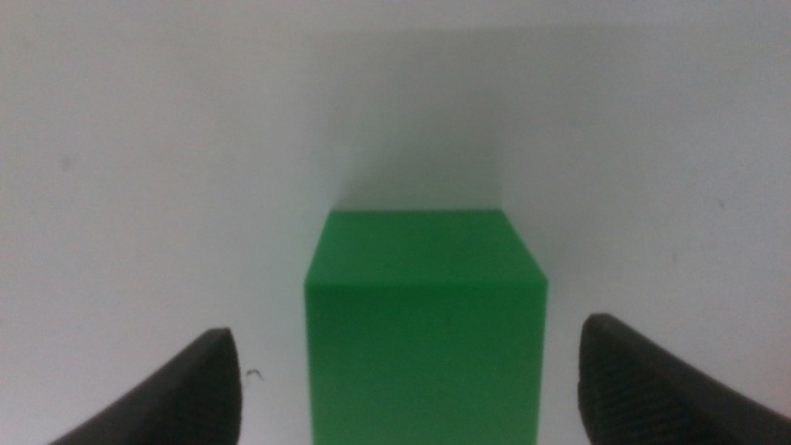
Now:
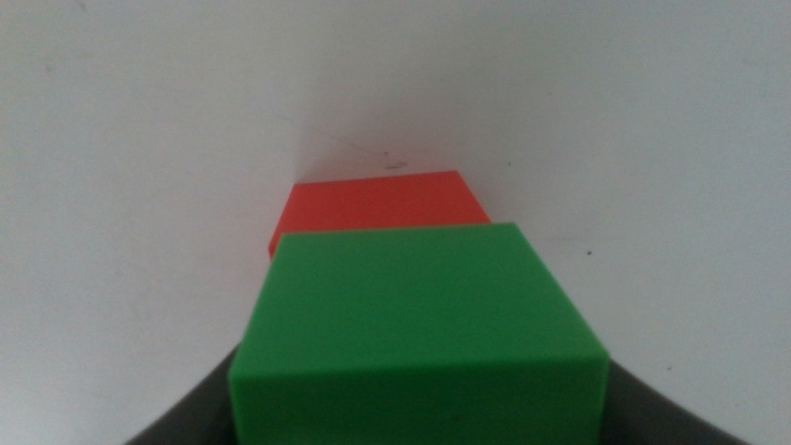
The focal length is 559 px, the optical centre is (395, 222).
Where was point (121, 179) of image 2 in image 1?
[716, 347]
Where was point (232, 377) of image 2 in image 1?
on the gripper
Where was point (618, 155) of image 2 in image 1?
out of view
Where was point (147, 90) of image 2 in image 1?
[760, 271]
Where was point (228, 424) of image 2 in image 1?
on the gripper
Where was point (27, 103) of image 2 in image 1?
[654, 283]
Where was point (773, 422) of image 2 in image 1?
out of view
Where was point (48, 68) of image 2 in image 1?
[681, 254]
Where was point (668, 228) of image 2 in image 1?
out of view
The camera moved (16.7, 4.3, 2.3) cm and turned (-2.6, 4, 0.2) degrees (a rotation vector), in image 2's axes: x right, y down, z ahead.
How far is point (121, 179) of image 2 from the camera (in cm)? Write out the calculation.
Match in image 1: (716, 347)
Lens distortion: small
With the camera's turn undone = (716, 347) rotated by (2.6, -4, -0.2) degrees = (664, 316)
Parallax in x = 664 − 121 = 543 px
Pixels from centre = 664 − 395 = 269 px
Depth = (focal length × move right − pixels from centre × move ahead) ÷ parallax = (559 × 16.7 − 269 × 2.3) ÷ 543 = (9335.3 − 618.7) ÷ 543 = 8716.6 ÷ 543 = 16.1 cm
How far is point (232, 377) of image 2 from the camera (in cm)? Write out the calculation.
Match in image 1: it moves with the camera, so can't triangulate
Depth by eye ≈ 7.6 cm
